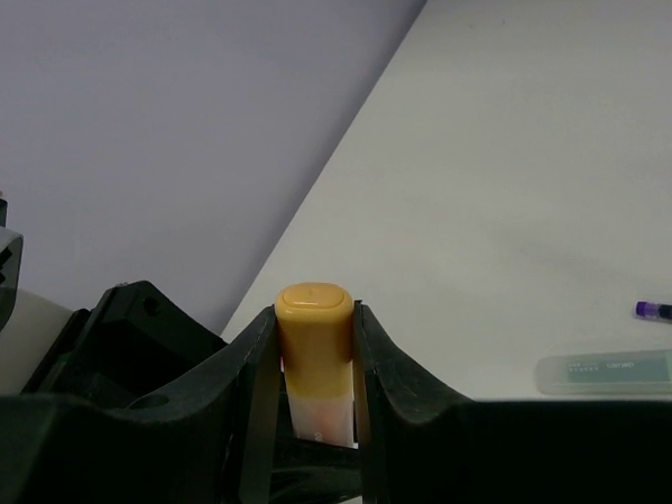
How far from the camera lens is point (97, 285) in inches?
21.89

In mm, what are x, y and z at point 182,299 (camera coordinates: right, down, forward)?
(-215, 66, 618)

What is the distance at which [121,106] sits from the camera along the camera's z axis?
511mm

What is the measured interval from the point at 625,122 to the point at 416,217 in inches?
7.51

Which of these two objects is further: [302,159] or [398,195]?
[302,159]

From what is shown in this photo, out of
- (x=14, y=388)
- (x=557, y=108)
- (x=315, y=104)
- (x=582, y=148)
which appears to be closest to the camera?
(x=14, y=388)

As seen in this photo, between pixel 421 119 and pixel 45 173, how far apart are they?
0.432 metres

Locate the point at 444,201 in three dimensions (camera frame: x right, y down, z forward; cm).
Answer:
(10.6, -4.9, 43.5)

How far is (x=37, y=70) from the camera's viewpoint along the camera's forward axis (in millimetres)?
461

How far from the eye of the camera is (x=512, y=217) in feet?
1.219

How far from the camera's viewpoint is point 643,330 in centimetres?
26.8

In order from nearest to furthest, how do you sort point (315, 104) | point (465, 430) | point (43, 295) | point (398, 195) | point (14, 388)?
point (465, 430)
point (14, 388)
point (398, 195)
point (43, 295)
point (315, 104)

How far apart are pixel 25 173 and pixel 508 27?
1.816 feet

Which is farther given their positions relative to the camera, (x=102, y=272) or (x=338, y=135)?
(x=338, y=135)

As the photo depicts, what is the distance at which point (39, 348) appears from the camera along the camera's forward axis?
0.154 meters

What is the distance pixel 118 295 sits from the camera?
16.6cm

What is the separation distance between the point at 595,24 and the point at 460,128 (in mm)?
145

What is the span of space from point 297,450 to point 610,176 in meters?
0.302

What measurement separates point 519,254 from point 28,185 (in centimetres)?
51.2

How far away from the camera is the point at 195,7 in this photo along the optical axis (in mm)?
520

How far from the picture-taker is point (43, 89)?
18.42 inches

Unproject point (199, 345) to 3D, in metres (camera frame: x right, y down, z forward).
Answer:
(-0.054, 0.037, 0.174)

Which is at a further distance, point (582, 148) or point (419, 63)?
point (419, 63)
